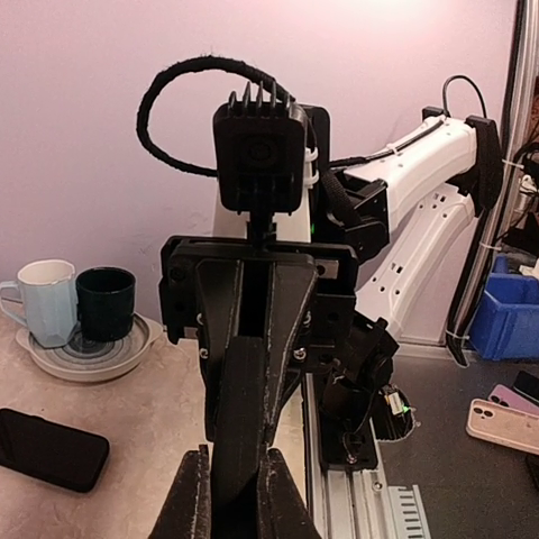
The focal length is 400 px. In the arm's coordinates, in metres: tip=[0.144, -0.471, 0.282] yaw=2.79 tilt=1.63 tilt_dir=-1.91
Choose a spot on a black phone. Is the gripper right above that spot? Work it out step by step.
Black phone: at (61, 455)
Going straight down, the gripper lands at: (230, 466)
Offset right in the image ≈ -0.151 m
Offset up in the image ≈ 0.195 m
Image right, in the arm's axes = (cos(yaw), sin(yaw)) = (cos(2.79), sin(2.79)) = (-0.939, 0.344)
Image up, in the arm's axes = (-sin(yaw), cos(yaw)) = (-0.344, -0.939)
Move = offset right · image right + offset up · image up = -0.151 · (-0.939, 0.344) + 0.195 · (-0.344, -0.939) = (0.075, -0.235) m
New position = tip + move = (0.144, -0.471) + (0.075, -0.235) = (0.219, -0.706) m
Distance to move = √(0.075² + (-0.235)²) = 0.247 m
Lined up (within 0.02 m)? 0.247 ≥ 0.02, so no
